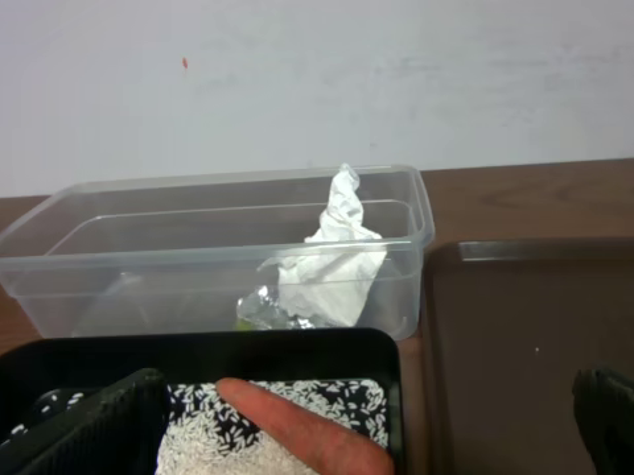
The depth of the carrot stick at pixel (333, 449) is nine inches.
The distance separating the black tray at pixel (62, 367) from the fingertips is twelve inches.
To reach the carrot stick at pixel (333, 449), the hand has to go left.
